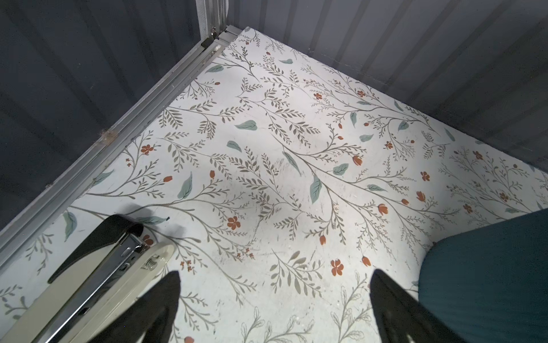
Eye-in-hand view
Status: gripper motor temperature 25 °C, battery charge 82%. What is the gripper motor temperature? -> The gripper motor temperature is 25 °C.
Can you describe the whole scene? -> A white surface printed with leafy branches and small orange-red flowers fills most of the view, bordered by dark ribbed panels and a metal rail. A cream and black stapler lies at the lower left, and a dark teal object sits at the right edge. Two dark gripper fingers show at the bottom.
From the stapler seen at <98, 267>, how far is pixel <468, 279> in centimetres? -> Approx. 34.6 centimetres
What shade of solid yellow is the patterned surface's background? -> It's white, not yellow.
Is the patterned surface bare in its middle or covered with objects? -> Bare in the middle
